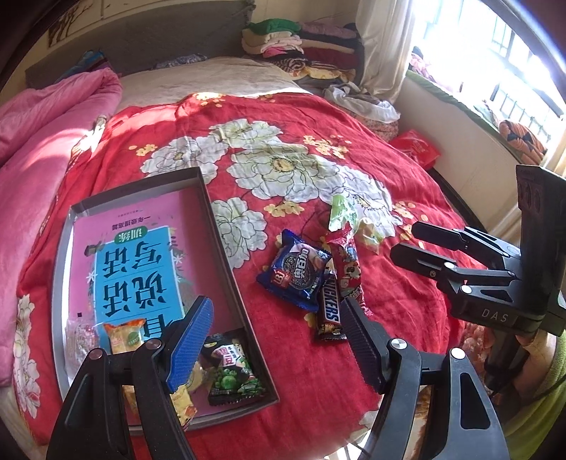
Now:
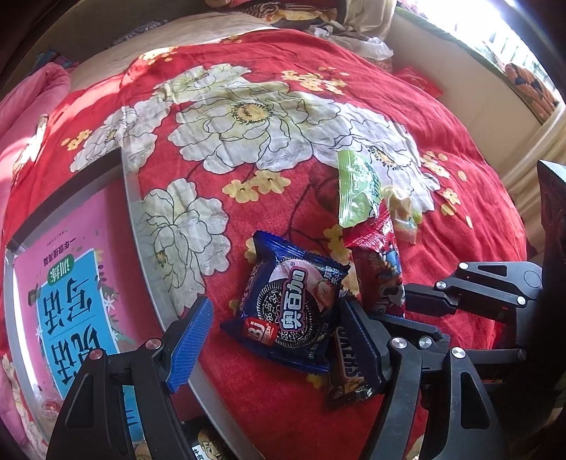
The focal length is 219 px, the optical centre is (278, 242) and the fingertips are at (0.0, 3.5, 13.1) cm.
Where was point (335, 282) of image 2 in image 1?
[324, 258]
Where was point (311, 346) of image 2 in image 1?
[309, 290]
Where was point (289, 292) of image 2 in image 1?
[299, 259]
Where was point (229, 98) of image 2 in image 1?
[268, 152]
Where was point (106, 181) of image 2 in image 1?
[181, 186]
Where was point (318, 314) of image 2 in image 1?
[314, 272]
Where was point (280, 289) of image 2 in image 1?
[295, 257]
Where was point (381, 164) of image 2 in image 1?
[360, 205]
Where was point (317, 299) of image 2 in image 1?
[314, 264]
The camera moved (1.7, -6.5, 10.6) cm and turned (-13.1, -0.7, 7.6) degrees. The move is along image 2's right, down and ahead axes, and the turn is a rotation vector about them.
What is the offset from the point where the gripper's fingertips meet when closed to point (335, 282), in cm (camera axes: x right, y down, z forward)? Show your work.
Same point in image 1: (324, 258)
Lens distortion: small
With the camera's turn undone = (324, 258) rotated by (13.1, 0.7, -7.6) degrees = (326, 201)
Shift in y = 201 - 282 = -81 px
Pixels from centre = 201 - 242 = -41 px
Depth = (focal length * move down - pixels from centre * move ahead) / shift = (219 * (-6.5) - (-41) * 10.6) / (-81) = (-1423.5 - (-434.6)) / (-81) = -988.9 / (-81) = 12.2 cm
Right of the camera = (x - centre x) * depth / focal length = (335 - 278) * 12.2 / 219 = 3.2 cm
Down from the camera = (y - centre y) * depth / focal length = (282 - 242) * 12.2 / 219 = 2.2 cm
From the fingertips = (right, down, depth) - fingertips = (3.2, 2.2, 12.2) - (0.0, 3.5, 13.1) = (3.2, -1.3, -0.9) cm
Would the fingertips close on that exact spot? maybe
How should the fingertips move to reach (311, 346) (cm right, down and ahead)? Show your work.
Same point in image 1: (309, 290)
Lens distortion: small
With the camera's turn undone = (309, 290) rotated by (13.1, 0.7, -7.6) degrees = (314, 235)
Shift in y = 235 - 346 = -111 px
Pixels from centre = 235 - 242 = -7 px
Depth = (focal length * move down - pixels from centre * move ahead) / shift = (219 * (-6.5) - (-7) * 10.6) / (-111) = (-1423.5 - (-74.2)) / (-111) = -1349.3 / (-111) = 12.2 cm
Right of the camera ~ 2.0 cm
Down from the camera ~ 6.4 cm
From the fingertips = (right, down, depth) - fingertips = (2.0, 6.4, 12.2) - (0.0, 3.5, 13.1) = (2.0, 2.9, -0.9) cm
Would the fingertips close on that exact spot? no
